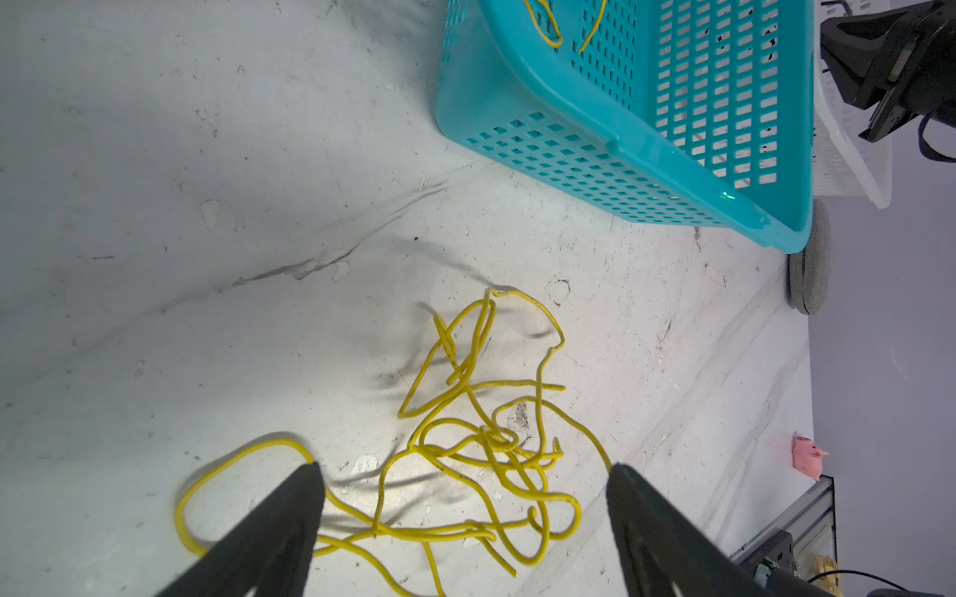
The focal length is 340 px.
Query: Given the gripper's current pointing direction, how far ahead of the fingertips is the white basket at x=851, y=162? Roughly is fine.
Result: 9 inches.
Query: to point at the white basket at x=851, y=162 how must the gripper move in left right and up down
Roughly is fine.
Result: Right: 13 inches; up: 2 inches.
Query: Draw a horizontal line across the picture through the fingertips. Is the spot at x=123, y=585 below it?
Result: Yes.
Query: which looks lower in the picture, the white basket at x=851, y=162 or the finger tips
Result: The finger tips.
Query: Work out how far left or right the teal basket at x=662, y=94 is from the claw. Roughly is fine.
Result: Right: 7 inches.
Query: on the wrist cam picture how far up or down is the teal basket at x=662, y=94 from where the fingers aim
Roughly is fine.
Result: Up: 4 inches.
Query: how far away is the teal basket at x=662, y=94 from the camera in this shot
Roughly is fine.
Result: 11 inches.
